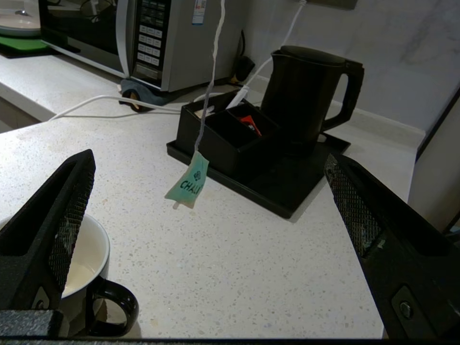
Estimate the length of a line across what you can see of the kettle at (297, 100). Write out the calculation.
True size ≈ 18.0 cm
Endpoints: (264, 94), (352, 112)
Apparent size = √((352 − 264)² + (112 − 94)²) = 90 px
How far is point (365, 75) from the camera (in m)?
0.795
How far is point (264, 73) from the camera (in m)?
0.918
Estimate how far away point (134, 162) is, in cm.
51.2
